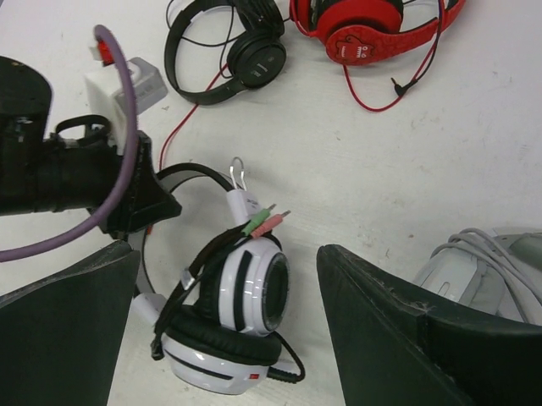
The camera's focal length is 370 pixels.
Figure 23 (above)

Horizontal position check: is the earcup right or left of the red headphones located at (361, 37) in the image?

left

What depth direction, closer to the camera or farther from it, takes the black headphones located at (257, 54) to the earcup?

closer

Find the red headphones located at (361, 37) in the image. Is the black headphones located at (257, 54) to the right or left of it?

left

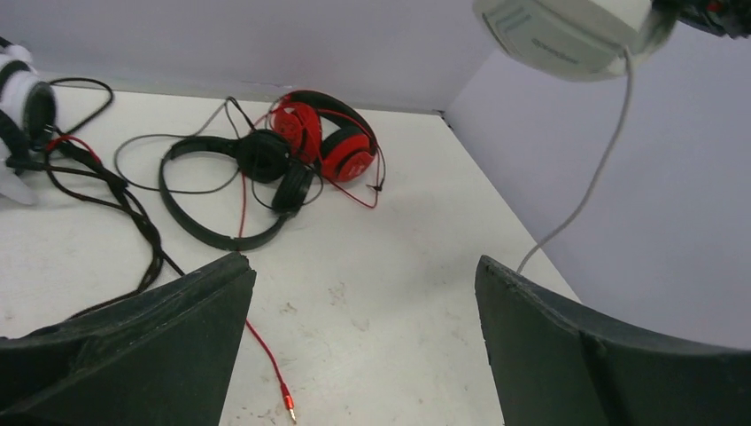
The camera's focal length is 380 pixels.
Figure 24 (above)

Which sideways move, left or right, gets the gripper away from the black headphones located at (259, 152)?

right

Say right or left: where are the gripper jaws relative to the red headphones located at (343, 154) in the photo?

right

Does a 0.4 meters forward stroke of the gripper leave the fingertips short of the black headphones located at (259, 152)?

no

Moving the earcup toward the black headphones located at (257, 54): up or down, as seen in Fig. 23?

up

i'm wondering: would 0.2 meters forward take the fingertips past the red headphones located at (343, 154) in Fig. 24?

no

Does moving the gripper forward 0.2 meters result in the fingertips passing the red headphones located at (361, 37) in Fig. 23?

no

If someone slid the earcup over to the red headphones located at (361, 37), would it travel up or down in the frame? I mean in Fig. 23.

up

